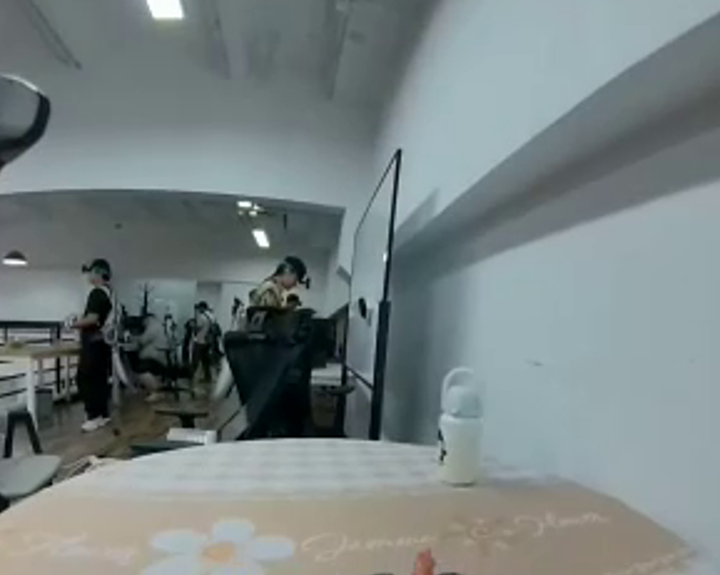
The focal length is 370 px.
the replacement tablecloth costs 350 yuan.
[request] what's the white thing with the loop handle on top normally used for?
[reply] holding drinks
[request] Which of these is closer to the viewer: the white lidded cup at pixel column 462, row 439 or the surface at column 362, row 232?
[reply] The white lidded cup at pixel column 462, row 439.
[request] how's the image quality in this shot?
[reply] a bit blurry and low-res
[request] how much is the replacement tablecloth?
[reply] the replacement tablecloth costs 350 yuan.
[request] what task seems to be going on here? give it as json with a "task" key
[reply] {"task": "unclear, the camera is facing a cloth-covered table with a bottle on it"}
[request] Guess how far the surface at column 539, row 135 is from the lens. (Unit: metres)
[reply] 0.78 m.
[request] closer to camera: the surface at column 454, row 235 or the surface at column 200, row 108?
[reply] The surface at column 454, row 235.
